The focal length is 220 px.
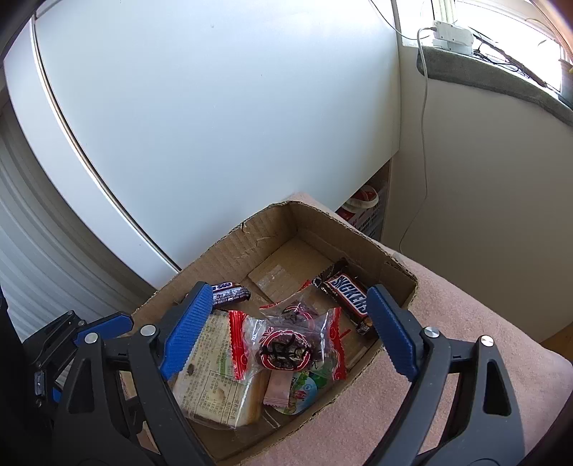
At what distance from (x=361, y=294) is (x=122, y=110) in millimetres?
276

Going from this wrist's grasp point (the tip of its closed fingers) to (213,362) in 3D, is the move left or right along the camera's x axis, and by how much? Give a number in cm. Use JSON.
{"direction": "left", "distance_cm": 6.5}

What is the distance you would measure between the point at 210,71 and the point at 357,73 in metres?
0.273

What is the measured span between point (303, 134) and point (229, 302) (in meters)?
0.248

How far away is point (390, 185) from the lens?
2.184ft

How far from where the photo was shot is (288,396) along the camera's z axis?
136 millimetres

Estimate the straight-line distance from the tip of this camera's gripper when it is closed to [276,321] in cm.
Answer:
6.3

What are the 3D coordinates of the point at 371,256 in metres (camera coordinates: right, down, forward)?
(0.073, 0.026, 0.181)

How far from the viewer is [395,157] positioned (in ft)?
1.928

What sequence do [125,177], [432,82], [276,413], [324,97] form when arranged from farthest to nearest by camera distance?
[432,82], [324,97], [125,177], [276,413]

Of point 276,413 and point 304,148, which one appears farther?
point 304,148

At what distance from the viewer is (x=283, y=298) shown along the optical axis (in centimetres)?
21.8

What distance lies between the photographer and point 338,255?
0.736 ft

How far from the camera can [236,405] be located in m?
0.127

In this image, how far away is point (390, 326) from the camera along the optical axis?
77 mm

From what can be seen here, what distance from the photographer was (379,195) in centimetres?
66.1

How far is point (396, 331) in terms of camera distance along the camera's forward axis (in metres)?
0.072

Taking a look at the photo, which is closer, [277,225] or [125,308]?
[277,225]

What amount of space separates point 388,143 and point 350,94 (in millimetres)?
231

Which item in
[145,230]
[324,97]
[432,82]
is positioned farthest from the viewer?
[432,82]

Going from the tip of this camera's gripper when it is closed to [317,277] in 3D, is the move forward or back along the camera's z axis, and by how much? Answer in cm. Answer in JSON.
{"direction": "forward", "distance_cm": 8.3}

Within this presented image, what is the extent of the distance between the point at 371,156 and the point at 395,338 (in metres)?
0.475

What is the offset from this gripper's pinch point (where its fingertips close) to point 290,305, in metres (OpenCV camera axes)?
(0.001, 0.031, 0.050)

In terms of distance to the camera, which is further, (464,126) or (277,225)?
(464,126)

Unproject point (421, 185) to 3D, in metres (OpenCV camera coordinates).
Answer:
(0.390, -0.117, 0.552)

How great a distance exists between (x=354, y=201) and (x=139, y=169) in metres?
0.573

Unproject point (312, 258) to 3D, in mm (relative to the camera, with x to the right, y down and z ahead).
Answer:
(28, 37, 245)
